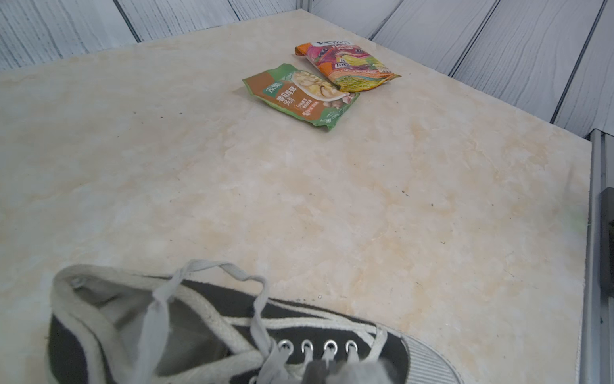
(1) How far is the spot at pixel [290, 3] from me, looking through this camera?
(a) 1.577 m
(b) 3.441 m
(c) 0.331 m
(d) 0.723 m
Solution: d
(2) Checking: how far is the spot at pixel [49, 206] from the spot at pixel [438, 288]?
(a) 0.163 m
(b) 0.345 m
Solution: b
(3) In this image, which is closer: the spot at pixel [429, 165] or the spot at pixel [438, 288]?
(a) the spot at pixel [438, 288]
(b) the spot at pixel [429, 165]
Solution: a
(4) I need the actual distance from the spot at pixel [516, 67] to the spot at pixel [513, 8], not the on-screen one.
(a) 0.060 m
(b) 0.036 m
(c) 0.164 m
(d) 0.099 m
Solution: d
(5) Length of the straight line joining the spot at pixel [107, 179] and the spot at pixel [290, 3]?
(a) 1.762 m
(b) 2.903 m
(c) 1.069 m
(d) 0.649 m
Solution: d
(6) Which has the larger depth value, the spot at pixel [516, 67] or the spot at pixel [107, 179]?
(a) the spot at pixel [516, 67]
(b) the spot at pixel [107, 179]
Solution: a
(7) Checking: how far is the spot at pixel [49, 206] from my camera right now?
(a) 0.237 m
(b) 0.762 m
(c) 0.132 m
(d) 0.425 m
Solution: a
